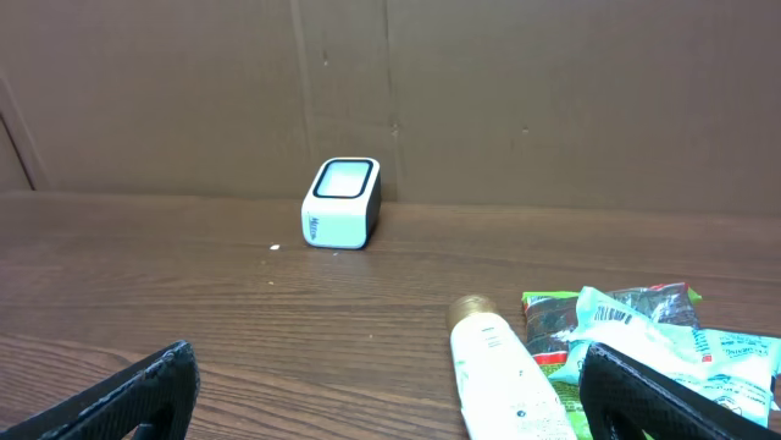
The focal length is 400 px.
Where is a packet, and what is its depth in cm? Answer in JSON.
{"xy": [720, 362], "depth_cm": 22.9}
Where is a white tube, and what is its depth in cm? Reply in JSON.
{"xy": [510, 405], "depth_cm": 25.4}
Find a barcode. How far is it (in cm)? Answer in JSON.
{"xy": [608, 313], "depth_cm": 27.9}
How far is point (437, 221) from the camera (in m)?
0.586
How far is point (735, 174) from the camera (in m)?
0.519
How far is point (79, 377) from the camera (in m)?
0.355
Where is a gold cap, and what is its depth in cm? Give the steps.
Position in the image: (470, 304)
Edges: (445, 319), (490, 299)
Size in pixels = sqrt((490 - 445)^2 + (319 - 299)^2) = 49 px
Physical size ≈ 4.2 cm
Depth = focal length * physical size / size in pixels = 400 * 4.2 / 49 = 34.3 cm
